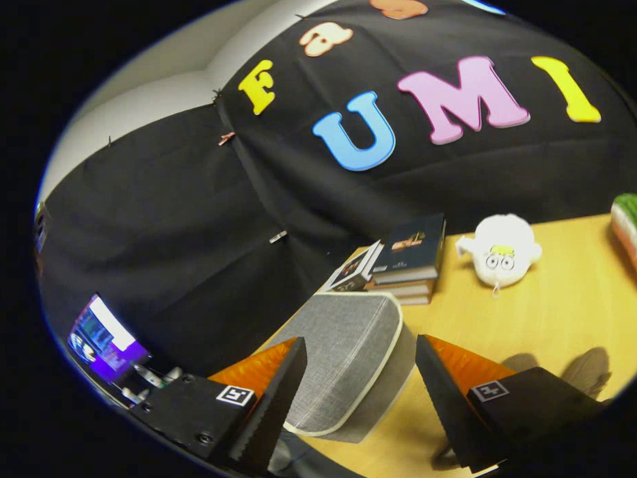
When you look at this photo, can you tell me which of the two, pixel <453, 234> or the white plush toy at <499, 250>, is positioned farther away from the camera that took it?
pixel <453, 234>
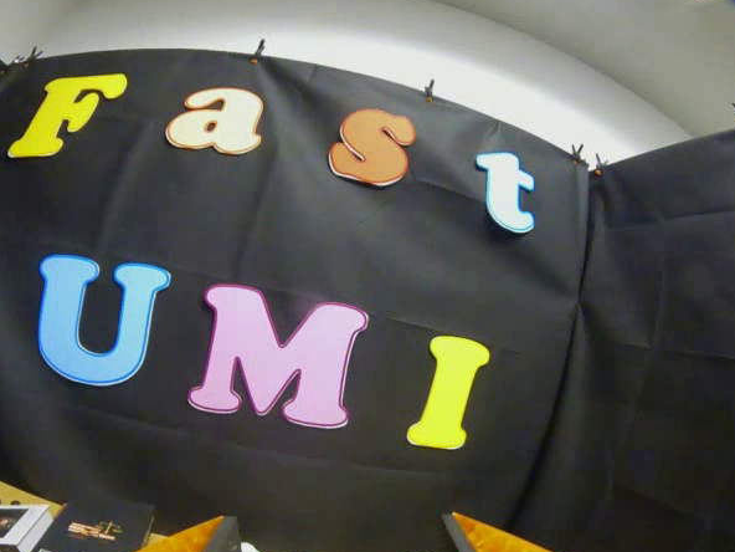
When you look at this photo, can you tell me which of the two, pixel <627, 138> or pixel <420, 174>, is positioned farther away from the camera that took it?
pixel <627, 138>
